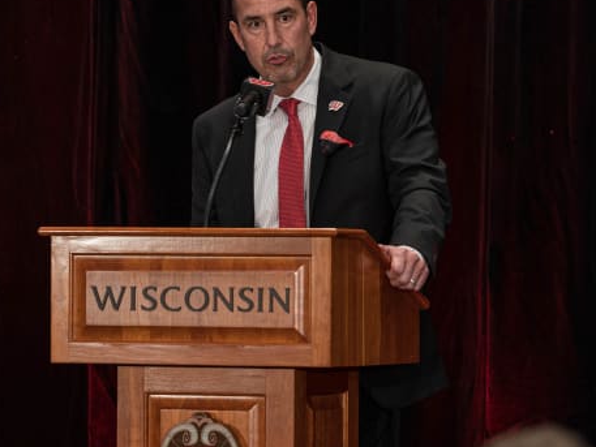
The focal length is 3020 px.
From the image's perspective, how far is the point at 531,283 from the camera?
28.6ft

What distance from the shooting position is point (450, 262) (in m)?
8.98

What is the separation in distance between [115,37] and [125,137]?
34 cm

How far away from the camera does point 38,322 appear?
31.8 ft

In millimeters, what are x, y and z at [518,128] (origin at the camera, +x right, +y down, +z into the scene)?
(635, -274, 8703)

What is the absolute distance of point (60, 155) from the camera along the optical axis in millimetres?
9608

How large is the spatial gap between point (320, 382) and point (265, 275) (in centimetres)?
50

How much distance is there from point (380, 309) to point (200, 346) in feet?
1.54

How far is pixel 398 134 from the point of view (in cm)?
692

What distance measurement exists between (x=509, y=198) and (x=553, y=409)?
0.63 m

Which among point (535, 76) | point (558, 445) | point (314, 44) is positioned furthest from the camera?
point (535, 76)

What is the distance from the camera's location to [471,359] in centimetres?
889

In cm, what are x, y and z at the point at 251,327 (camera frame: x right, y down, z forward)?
(-9, 19, 552)

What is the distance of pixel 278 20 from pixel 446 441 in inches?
89.6

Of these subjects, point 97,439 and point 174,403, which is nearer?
point 174,403

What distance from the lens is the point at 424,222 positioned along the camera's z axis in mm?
6405

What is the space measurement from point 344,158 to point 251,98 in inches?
19.7

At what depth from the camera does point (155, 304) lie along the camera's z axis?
5.65 metres

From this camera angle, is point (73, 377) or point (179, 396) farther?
point (73, 377)

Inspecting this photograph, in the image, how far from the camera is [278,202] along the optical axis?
22.5 feet

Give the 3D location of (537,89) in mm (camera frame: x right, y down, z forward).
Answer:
(691, -387, 8697)

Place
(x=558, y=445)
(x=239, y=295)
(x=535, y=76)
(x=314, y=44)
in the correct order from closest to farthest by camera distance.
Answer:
(x=558, y=445) → (x=239, y=295) → (x=314, y=44) → (x=535, y=76)

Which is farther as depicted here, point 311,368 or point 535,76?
point 535,76
